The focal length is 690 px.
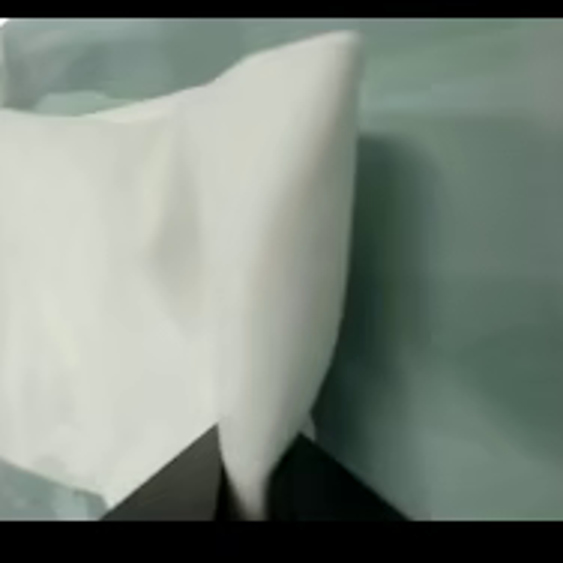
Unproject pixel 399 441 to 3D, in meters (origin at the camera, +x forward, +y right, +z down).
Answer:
(0.164, 0.028, 0.038)

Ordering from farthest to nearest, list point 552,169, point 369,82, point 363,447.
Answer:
1. point 363,447
2. point 369,82
3. point 552,169

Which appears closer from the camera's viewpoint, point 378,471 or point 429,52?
point 429,52

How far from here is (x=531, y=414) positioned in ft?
0.441

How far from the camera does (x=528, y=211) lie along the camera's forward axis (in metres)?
0.121

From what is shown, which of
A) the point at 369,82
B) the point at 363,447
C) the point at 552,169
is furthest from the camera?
the point at 363,447

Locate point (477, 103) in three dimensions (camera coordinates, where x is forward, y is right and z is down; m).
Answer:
(0.123, 0.034, -0.031)

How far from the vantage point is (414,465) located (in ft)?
0.532

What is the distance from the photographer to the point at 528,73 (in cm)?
11.5

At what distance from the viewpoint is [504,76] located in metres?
0.118

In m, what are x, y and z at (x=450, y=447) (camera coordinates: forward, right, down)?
(0.153, 0.037, 0.037)

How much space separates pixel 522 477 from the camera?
14.0cm

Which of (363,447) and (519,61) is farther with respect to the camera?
(363,447)

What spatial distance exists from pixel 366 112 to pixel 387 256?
31mm

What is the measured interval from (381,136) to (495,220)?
1.30 inches

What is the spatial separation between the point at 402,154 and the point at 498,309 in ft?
0.121

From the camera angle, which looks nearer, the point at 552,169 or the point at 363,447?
the point at 552,169

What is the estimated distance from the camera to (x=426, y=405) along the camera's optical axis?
0.155m

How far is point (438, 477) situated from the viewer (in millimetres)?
157

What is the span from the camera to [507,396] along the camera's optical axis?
13.7 centimetres

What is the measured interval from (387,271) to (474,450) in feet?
0.140

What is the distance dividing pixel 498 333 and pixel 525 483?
3.2 centimetres

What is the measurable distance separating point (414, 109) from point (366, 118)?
14 mm
